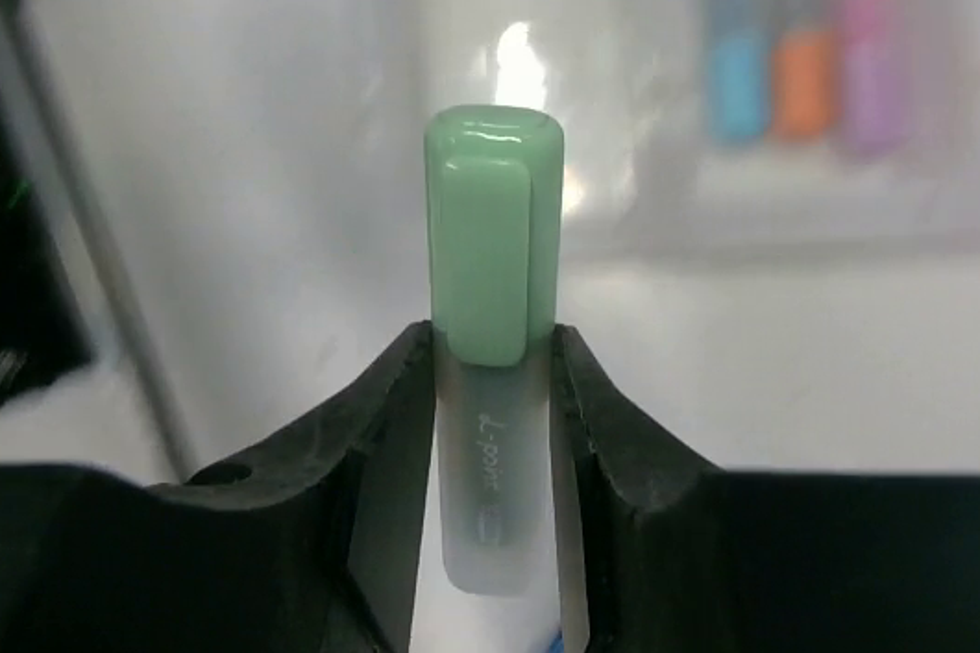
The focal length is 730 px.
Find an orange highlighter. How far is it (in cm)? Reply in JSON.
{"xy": [807, 49], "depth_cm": 32.1}
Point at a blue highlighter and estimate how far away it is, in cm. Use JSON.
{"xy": [736, 49], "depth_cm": 32.8}
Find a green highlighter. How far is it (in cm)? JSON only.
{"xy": [494, 156], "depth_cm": 12.1}
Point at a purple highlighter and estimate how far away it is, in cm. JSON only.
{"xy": [877, 115], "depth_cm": 31.5}
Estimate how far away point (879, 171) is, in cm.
32.6
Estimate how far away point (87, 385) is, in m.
0.358
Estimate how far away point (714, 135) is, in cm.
33.6
